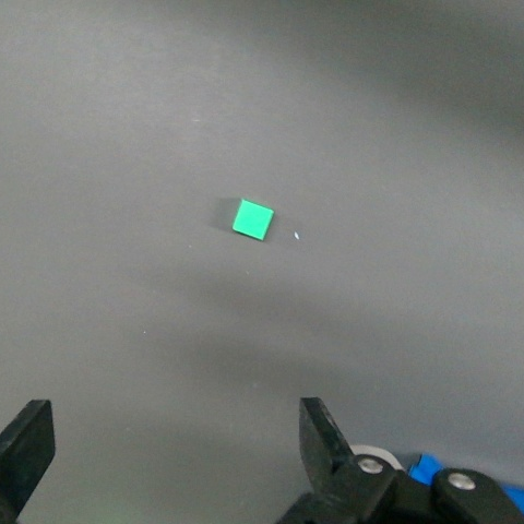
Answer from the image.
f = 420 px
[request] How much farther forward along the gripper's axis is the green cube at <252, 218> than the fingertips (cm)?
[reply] 33.7 centimeters
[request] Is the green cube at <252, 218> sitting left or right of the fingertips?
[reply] Right
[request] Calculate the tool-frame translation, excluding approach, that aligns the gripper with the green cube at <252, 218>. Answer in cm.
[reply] Right 6.6 centimeters, then up 8.9 centimeters
